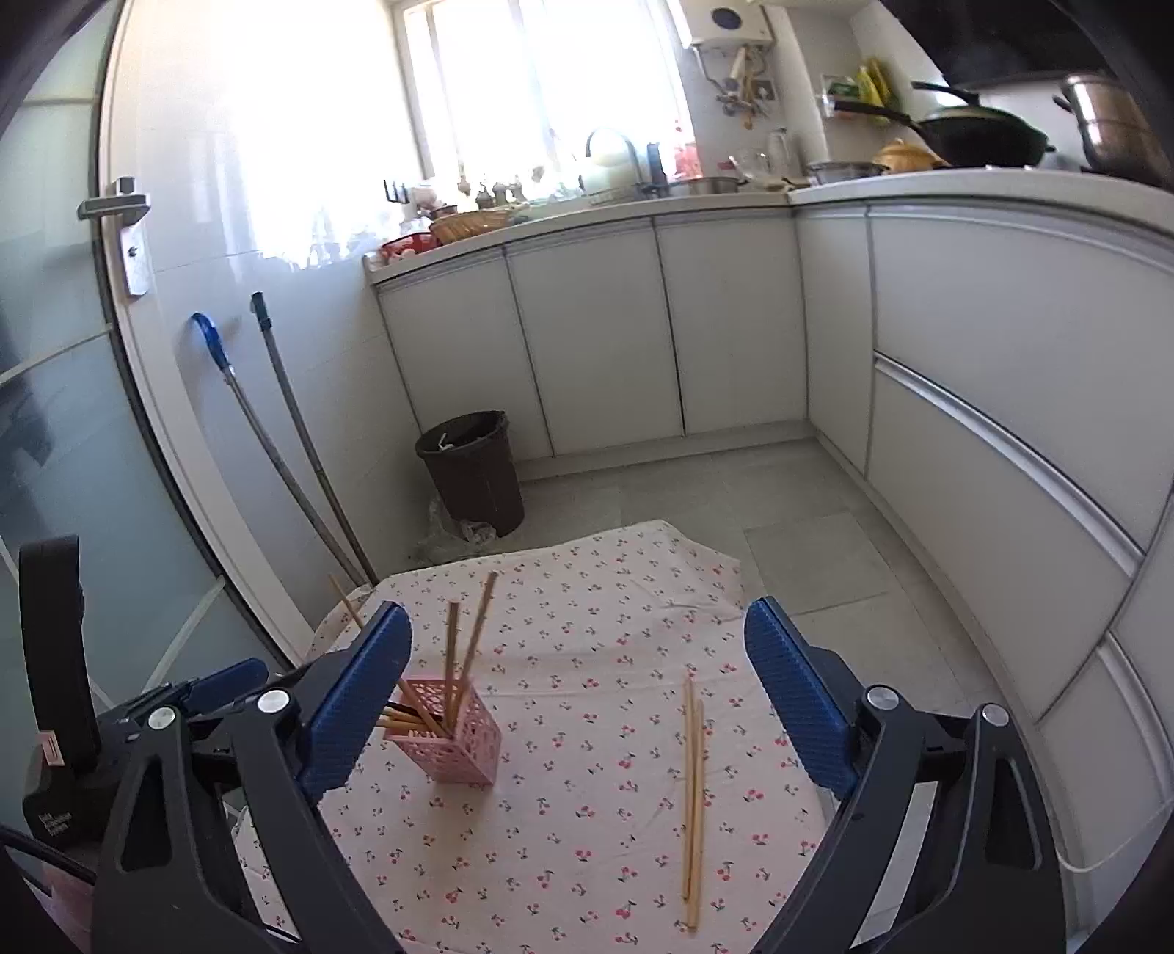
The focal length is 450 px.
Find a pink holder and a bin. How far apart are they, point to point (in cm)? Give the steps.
Pink holder: at (459, 734), depth: about 33.5 cm
Bin: at (474, 470), depth: about 110.5 cm
Gap in the image plane: about 29.6 cm
Depth gap = 110.5 - 33.5 = 77.0 cm
Total distance = sqrt(gap in the image plane^2 + depth gap^2) = sqrt(29.6^2 + 77.0^2) = 82.5 cm
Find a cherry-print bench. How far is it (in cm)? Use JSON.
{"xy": [588, 830], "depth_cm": 31.6}
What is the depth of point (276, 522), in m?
0.697
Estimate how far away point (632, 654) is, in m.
0.485
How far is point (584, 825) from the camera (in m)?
0.321
